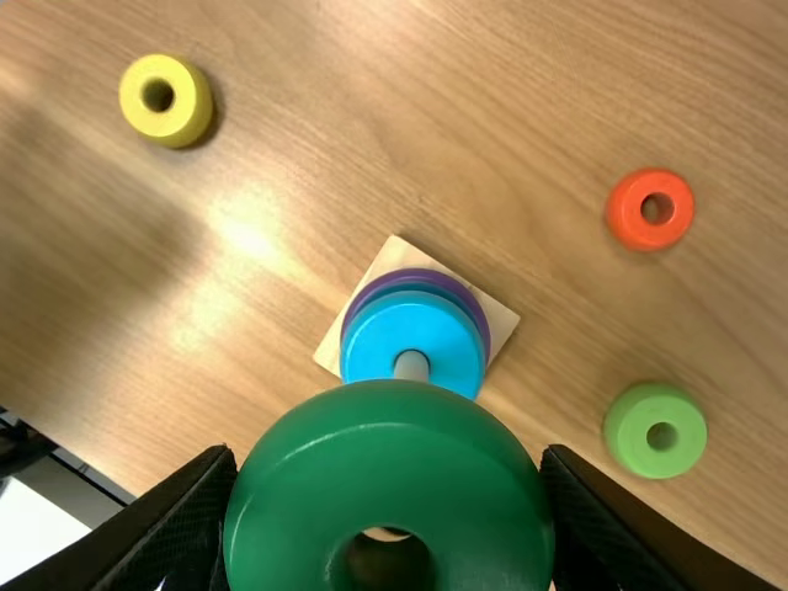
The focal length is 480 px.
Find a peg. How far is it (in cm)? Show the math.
Pixel: (411, 365)
Opposite edges: (395, 363), (428, 367)
Size in pixels = √((428 − 395)² + (367 − 363)²) = 33 px
Physical size ≈ 1.4 cm
Depth = focal length × physical size ÷ size in pixels = 480 × 1.4 ÷ 33 = 20.4 cm
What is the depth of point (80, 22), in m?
0.271
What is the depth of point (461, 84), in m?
0.264
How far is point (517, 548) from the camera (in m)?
0.078
